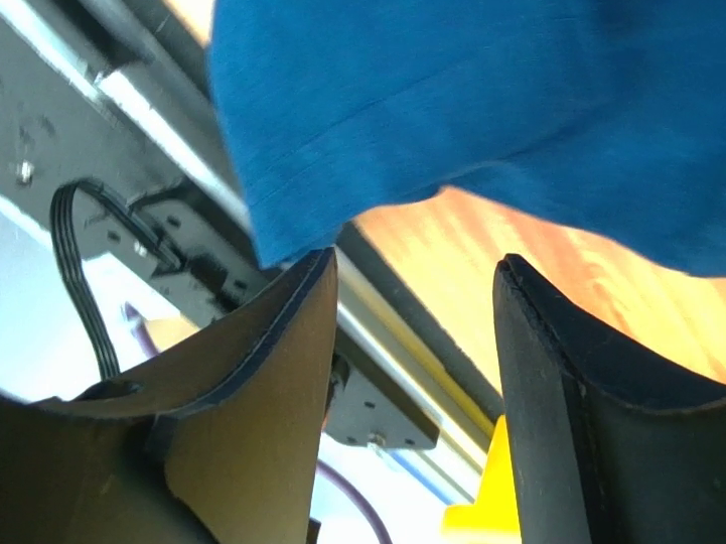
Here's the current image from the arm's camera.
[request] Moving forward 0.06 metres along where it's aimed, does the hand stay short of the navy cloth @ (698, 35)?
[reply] No.
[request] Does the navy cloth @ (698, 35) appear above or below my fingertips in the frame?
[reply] Above.
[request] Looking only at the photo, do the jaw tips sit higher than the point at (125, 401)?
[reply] Yes.
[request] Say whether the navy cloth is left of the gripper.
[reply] No.
